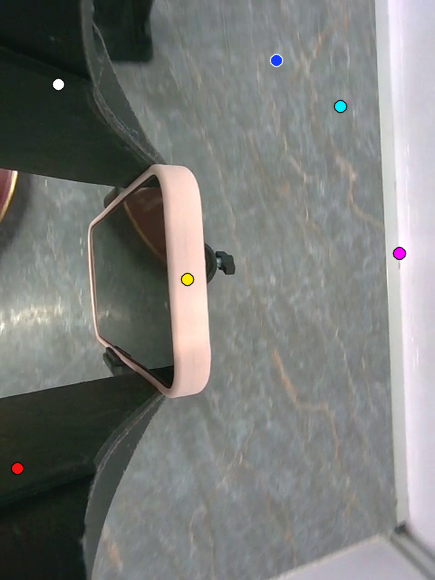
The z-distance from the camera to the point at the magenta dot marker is 466 mm.
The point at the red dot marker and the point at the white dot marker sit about 76 mm from each other.
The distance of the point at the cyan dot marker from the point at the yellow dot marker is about 398 mm.
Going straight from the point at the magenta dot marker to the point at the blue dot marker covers 281 mm.
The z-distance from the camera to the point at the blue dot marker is 382 mm.
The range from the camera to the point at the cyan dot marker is 411 mm.
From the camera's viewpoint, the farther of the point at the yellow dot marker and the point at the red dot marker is the point at the yellow dot marker.
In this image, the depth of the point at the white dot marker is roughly 66 mm.
